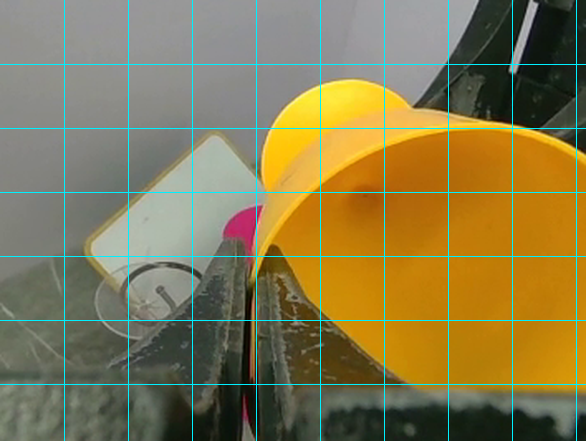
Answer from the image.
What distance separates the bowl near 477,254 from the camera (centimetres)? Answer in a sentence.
It's roughly 18.7 centimetres from the lens.

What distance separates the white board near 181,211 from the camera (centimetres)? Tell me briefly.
Approximately 80.0 centimetres.

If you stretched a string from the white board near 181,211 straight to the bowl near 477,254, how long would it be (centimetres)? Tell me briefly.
Looks like 64.3 centimetres.

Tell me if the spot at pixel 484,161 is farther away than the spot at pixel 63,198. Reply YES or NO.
NO

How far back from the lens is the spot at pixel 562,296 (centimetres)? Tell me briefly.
Roughly 16.1 centimetres.

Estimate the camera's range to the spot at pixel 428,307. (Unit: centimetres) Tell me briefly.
19.5 centimetres.

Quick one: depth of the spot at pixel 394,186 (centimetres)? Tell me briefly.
Close to 20.1 centimetres.

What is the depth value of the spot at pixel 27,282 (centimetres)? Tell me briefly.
About 81.6 centimetres.

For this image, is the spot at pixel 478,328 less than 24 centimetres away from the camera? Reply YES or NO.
YES

